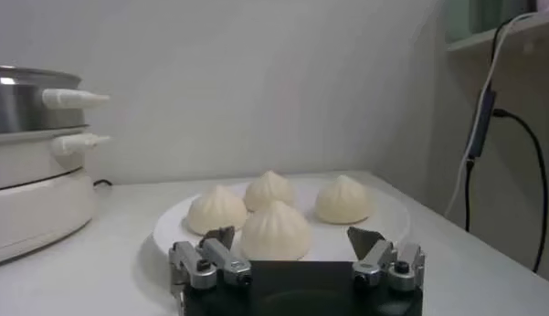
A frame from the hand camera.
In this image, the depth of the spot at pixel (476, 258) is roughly 33 cm.
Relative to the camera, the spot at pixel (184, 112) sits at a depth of 69 cm.
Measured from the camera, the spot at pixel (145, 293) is 30 cm away.
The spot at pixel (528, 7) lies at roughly 62 cm from the camera.
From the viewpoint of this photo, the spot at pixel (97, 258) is 37 cm away.
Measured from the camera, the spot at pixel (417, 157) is 77 cm away.
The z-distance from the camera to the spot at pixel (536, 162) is 70 cm.
